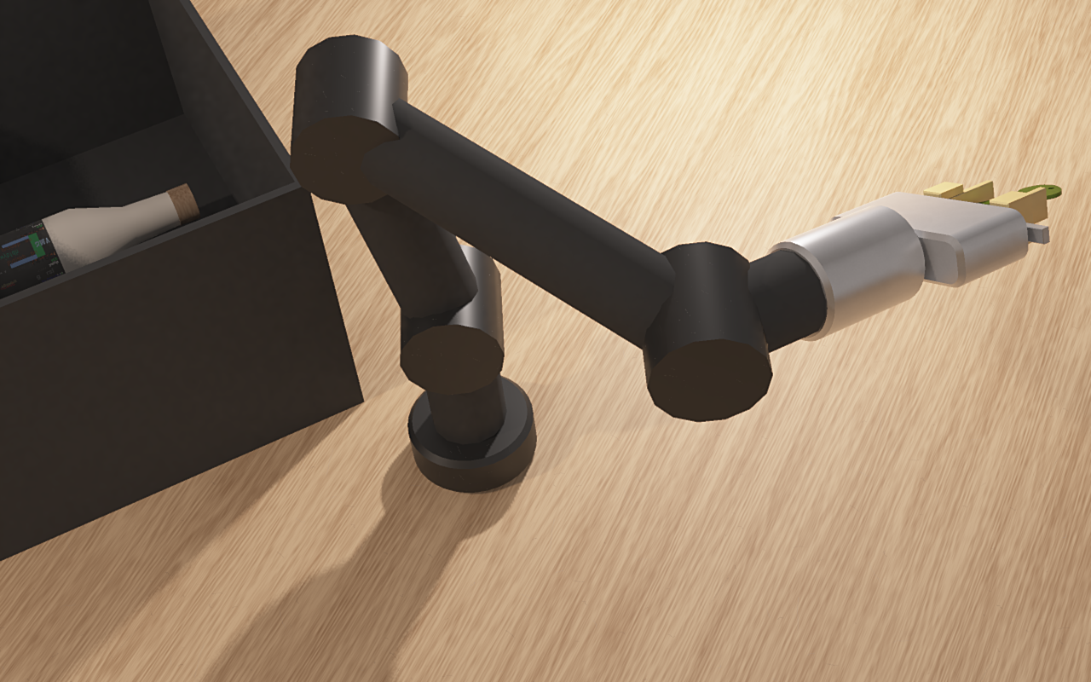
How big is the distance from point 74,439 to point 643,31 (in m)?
0.656

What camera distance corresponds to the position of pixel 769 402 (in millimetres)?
1265

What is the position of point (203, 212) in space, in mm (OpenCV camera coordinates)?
(-285, -107, 1455)

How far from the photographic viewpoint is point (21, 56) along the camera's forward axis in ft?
4.702

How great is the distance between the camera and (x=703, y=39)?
155.4 centimetres

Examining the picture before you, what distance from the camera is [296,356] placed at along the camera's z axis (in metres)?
1.236

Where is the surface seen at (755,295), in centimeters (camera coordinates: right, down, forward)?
(11.6, -2.5, 96.6)

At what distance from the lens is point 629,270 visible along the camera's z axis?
0.962m

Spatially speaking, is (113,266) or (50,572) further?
(50,572)

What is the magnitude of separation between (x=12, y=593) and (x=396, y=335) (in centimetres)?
33.9

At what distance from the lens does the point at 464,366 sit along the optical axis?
1.143m

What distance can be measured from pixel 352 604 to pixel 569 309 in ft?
0.989

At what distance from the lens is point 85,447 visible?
1.198 metres

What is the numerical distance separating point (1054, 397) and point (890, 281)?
0.294 metres

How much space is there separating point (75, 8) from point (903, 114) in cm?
69.1

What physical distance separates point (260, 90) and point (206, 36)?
12.01 inches

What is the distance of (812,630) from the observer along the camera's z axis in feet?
3.716

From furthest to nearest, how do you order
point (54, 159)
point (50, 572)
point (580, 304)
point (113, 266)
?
1. point (54, 159)
2. point (50, 572)
3. point (113, 266)
4. point (580, 304)

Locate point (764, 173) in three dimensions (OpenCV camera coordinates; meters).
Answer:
(0.179, -0.137, 1.429)

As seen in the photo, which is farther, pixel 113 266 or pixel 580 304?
pixel 113 266

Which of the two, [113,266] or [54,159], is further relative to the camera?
[54,159]

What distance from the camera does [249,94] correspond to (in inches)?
47.55

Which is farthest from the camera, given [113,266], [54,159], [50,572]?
[54,159]
